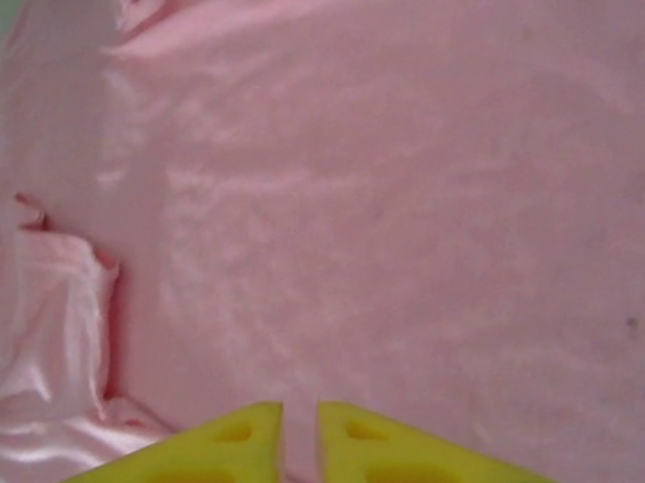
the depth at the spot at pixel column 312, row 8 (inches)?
10.5 inches from the camera.
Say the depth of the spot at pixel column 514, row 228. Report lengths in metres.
Its depth is about 0.210 metres.
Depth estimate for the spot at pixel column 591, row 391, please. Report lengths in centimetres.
19.4 centimetres.
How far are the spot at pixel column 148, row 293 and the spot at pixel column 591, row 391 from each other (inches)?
The distance is about 8.9 inches.
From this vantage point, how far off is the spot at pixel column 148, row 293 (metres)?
About 0.325 metres from the camera.
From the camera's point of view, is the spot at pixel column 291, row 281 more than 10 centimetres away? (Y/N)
Y
